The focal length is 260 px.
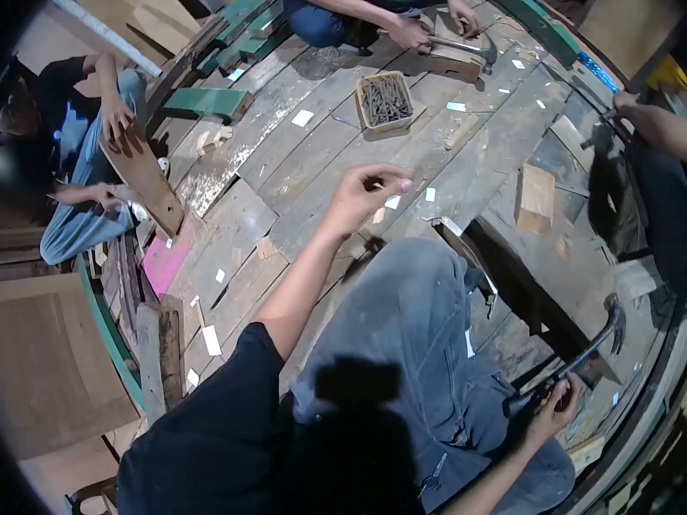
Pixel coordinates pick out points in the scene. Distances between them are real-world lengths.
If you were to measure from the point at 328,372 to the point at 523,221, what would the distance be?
39.5 cm

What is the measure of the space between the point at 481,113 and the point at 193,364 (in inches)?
42.94

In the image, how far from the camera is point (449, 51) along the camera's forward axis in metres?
0.51

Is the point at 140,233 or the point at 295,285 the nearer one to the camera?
the point at 295,285

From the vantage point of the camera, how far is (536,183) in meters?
0.35

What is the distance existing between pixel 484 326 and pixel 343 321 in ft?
1.13

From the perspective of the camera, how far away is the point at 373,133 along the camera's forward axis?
0.59 metres

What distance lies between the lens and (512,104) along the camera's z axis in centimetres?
52.4

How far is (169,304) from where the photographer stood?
0.72 metres

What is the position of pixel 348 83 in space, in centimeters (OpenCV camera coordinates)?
(0.6, -49.2, 62.7)

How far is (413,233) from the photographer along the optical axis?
54.9 cm

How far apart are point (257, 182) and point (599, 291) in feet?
2.79

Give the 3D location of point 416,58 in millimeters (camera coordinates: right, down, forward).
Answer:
(204, -582, 583)

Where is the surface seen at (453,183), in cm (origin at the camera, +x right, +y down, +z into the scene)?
(24.7, -16.9, 54.3)

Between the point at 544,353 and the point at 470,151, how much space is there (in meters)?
0.52

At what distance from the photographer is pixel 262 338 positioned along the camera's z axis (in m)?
0.31

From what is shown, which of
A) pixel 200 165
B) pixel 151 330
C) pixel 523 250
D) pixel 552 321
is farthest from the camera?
pixel 200 165

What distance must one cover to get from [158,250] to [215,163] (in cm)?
36.8

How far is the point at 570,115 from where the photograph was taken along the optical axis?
18.80 inches

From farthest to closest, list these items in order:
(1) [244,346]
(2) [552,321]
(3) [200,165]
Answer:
(3) [200,165] > (2) [552,321] > (1) [244,346]

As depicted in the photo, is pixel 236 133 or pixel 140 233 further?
pixel 140 233

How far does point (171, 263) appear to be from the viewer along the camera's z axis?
73.0 cm

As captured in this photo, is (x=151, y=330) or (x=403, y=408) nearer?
(x=403, y=408)
